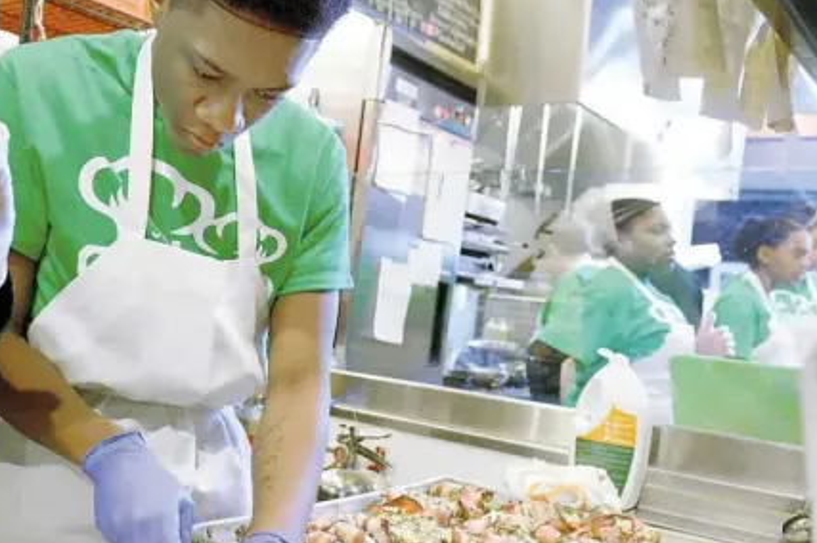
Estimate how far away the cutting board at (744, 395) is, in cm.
181.1
